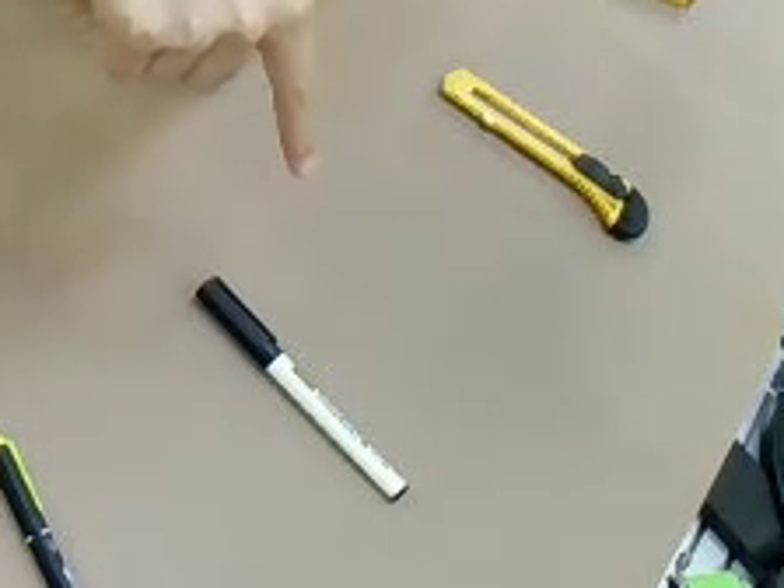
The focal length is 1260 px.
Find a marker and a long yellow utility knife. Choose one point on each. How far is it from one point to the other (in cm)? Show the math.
Marker: pixel (215, 295), depth ≈ 60.3 cm
Long yellow utility knife: pixel (621, 208), depth ≈ 71.2 cm
Offset in the image plane ≈ 23.9 cm
Depth offset = 71.2 − 60.3 = 10.9 cm
Distance = √(offset in the image plane² + depth offset²) = √(23.9² + 10.9²) = 26.3 cm
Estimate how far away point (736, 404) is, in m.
0.69
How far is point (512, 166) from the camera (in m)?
0.72
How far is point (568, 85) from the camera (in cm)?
76.6
